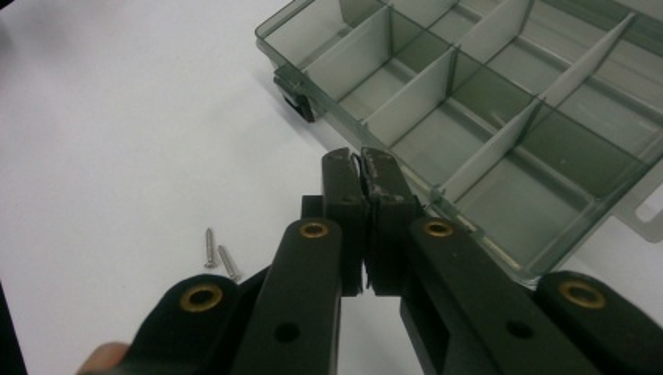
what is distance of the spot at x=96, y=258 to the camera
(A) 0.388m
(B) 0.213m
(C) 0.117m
B

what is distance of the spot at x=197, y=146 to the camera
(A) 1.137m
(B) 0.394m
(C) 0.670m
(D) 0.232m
D

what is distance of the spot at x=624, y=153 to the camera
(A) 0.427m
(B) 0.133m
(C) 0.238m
B

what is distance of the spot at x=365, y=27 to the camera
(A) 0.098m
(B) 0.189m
B

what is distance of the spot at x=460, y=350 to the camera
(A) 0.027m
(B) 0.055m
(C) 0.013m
B

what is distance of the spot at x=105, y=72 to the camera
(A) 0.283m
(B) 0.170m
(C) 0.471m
A

